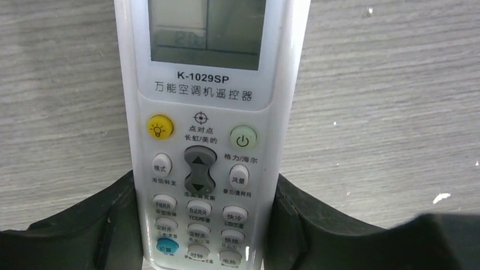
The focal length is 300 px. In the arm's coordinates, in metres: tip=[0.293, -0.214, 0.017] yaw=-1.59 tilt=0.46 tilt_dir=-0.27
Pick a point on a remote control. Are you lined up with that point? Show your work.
Remote control: pixel (210, 20)
Where the gripper would land: (201, 170)
Gap right in the picture ~ -0.002 m
Gap up in the picture ~ 0.074 m
Picture right, in the arm's axes = (cos(yaw), sin(yaw)) = (cos(-1.59), sin(-1.59)) = (-0.019, -1.000)
Picture up, in the arm's axes = (-sin(yaw), cos(yaw)) = (1.000, -0.019)
Move = gap right * picture right + gap up * picture up = -0.002 * (-0.019, -1.000) + 0.074 * (1.000, -0.019) = (0.074, 0.001) m
Goal = tip + move = (0.293, -0.214) + (0.074, 0.001) = (0.367, -0.213) m
Distance to move = sqrt(0.074**2 + 0.001**2) = 0.074 m
Lined up (within 0.02 m)? 0.074 >= 0.02, so no
